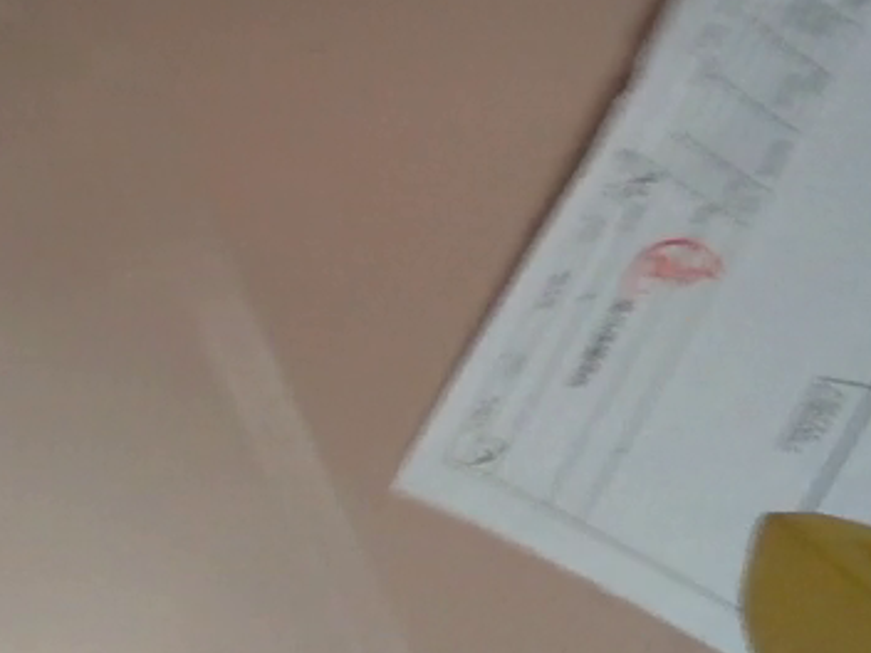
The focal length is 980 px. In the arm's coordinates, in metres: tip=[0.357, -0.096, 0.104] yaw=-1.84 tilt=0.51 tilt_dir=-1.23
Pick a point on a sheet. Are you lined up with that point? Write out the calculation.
Sheet: at (820, 278)
Where the gripper would land: (118, 304)
Error right in the image ~ 0.176 m
Error up in the image ~ -0.013 m (measured parallel to the ground, though from here the point appears above the landing spot)
Image right, in the arm's axes = (cos(yaw), sin(yaw)) = (cos(-1.84), sin(-1.84)) = (-0.266, -0.964)
Image up, in the arm's axes = (-sin(yaw), cos(yaw)) = (0.964, -0.266)
Move = error right * image right + error up * image up = 0.176 * (-0.266, -0.964) + (-0.013) * (0.964, -0.266) = (-0.059, -0.166) m
Target = tip + move = (0.357, -0.096) + (-0.059, -0.166) = (0.298, -0.262) m
Distance to move = sqrt((-0.059)**2 + (-0.166)**2) = 0.176 m
Lined up (within 0.02 m)? 0.176 >= 0.02, so no
